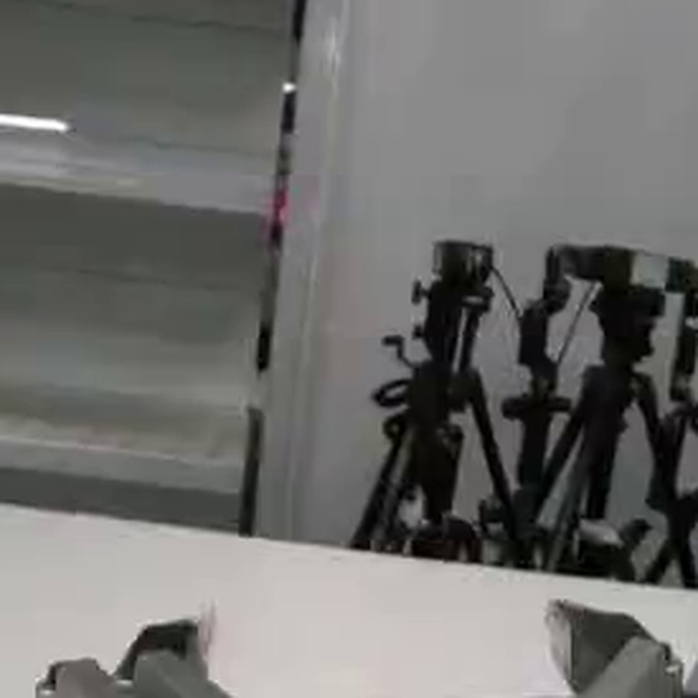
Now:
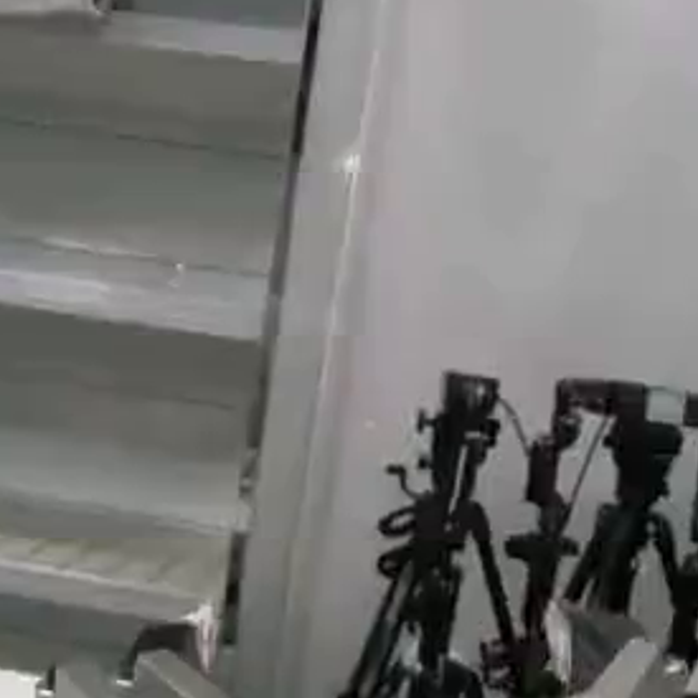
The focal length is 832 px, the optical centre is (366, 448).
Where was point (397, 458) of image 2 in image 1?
[394, 329]
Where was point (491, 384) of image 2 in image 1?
[486, 251]
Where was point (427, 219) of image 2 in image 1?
[409, 91]
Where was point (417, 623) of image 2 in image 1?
[419, 487]
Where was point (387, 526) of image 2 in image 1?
[382, 397]
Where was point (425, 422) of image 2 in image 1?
[420, 293]
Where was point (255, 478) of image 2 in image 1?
[268, 357]
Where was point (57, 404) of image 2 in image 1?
[49, 290]
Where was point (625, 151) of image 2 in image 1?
[605, 16]
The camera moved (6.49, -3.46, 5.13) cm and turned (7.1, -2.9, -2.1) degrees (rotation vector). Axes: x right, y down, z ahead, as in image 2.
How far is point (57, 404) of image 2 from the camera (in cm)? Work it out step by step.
Same point in image 1: (49, 290)
Lens distortion: small
Corrected for the turn = (49, 290) rotated by (-7.1, 2.9, 2.1) degrees = (105, 386)
Parallax in x = 105 − 57 = 48 px
Pixels from centre = 105 − 366 = -261 px
Depth = (focal length × move right − pixels from centre × move ahead) / parallax = (832 × 6.49 − (-261) × 5.13) / 48 = (5399.68 − (-1338.93)) / 48 = 6738.61 / 48 = 140.4 cm
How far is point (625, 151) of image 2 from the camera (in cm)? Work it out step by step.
Same point in image 1: (605, 16)
Lens distortion: small
Corrected for the turn = (605, 16) rotated by (-7.1, 2.9, 2.1) degrees = (651, 143)
Parallax in x = 651 − 625 = 26 px
Pixels from centre = 651 − 366 = 285 px
Depth = (focal length × move right − pixels from centre × move ahead) / parallax = (832 × 6.49 − 285 × 5.13) / 26 = (5399.68 − 1462.05) / 26 = 3937.63 / 26 = 151.4 cm
